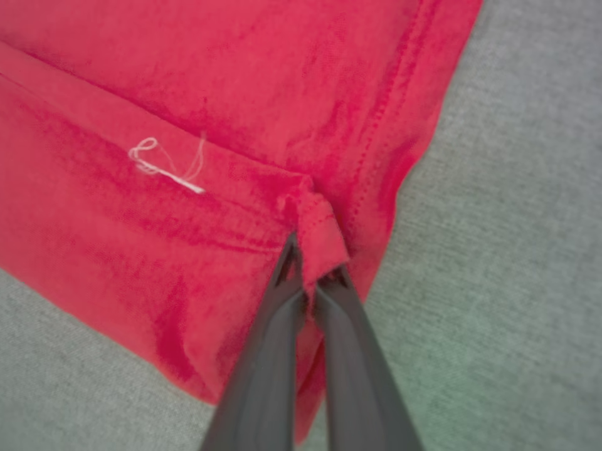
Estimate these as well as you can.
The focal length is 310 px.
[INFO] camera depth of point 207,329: 4 inches
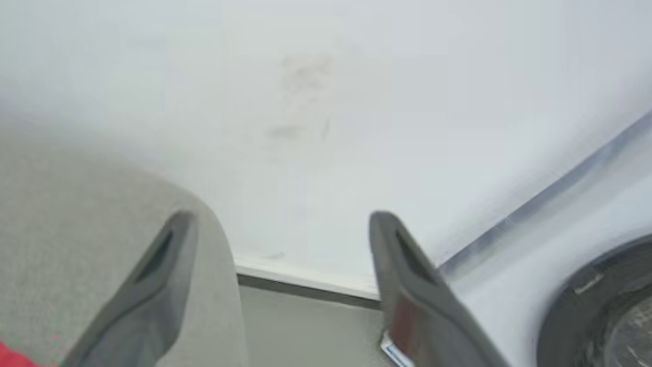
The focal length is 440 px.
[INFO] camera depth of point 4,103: 18 inches
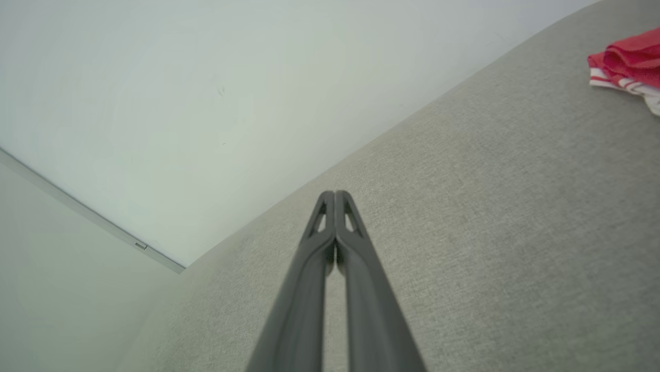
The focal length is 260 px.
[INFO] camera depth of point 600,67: 8 inches
